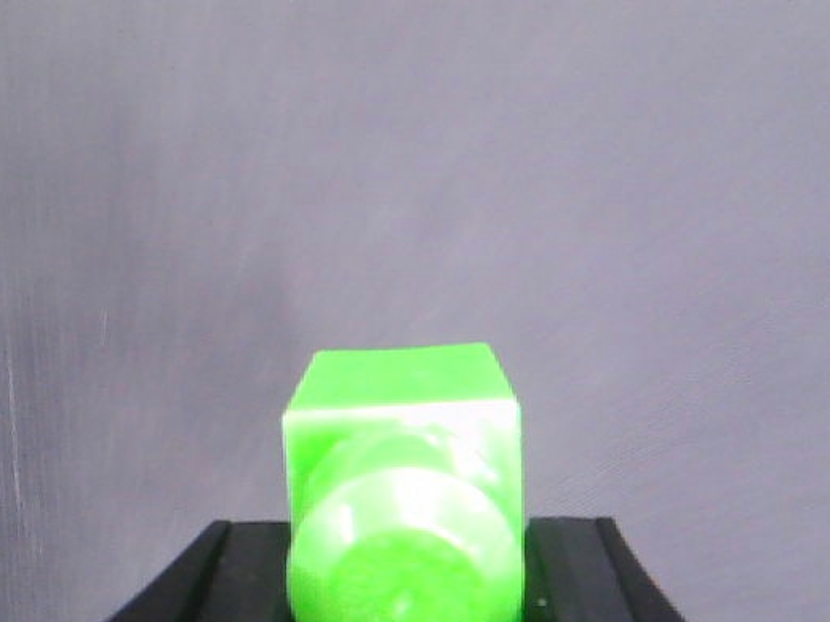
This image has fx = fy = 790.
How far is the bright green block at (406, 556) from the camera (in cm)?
9.2
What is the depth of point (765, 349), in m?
0.322
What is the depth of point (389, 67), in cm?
33.7
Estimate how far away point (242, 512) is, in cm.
30.0
